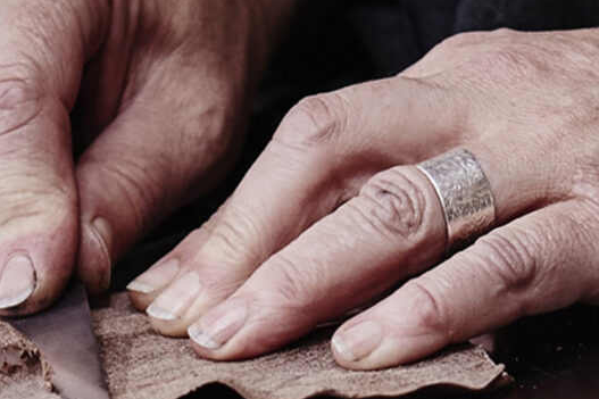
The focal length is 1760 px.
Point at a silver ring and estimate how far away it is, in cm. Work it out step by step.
Position in the image: (460, 194)
Edge pixels: (449, 151), (473, 237)
Size in the image = sqrt((473 - 449)^2 + (237 - 151)^2) = 89 px
Real size: about 2.0 cm
Depth = focal length * real size / size in the image = 1760 * 2.0 / 89 = 39.6 cm
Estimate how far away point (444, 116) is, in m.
0.407
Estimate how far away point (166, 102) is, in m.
0.489
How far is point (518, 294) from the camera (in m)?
0.384
